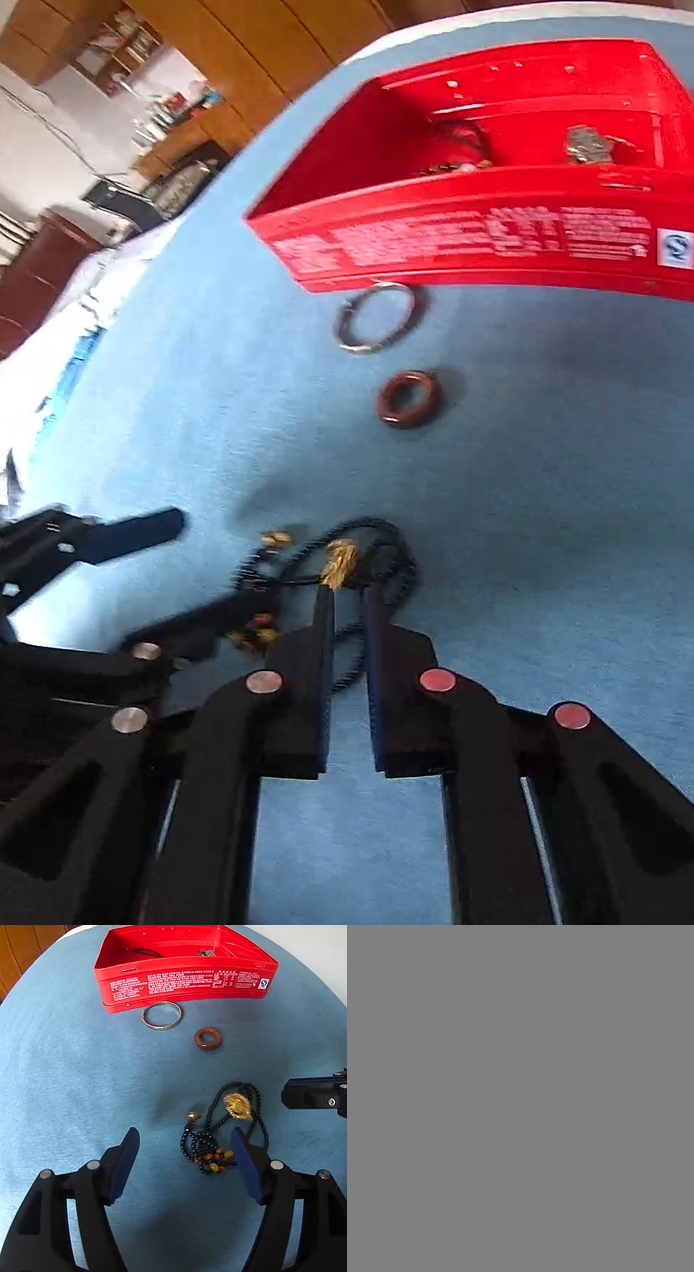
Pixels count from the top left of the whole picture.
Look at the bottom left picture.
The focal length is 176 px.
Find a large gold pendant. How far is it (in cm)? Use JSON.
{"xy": [237, 1106], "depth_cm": 14.8}
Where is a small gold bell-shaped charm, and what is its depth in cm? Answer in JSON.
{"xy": [193, 1116], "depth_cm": 14.6}
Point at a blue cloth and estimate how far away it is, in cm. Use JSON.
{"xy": [56, 1086], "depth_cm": 15.2}
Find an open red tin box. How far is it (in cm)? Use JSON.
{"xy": [184, 983], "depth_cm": 18.9}
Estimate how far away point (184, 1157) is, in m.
0.14
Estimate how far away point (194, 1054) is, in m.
0.18
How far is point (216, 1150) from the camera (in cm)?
13.6
